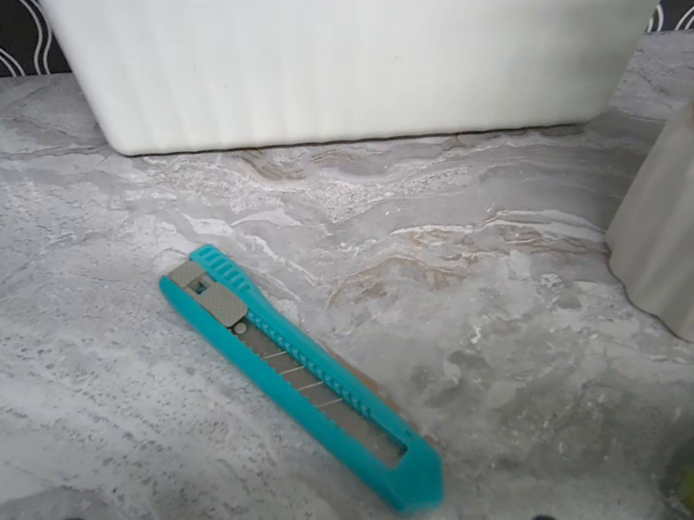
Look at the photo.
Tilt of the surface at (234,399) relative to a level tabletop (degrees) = 0
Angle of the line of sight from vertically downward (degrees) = 45
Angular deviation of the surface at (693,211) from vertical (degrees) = 1
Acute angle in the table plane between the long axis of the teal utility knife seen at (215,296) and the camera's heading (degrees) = 49
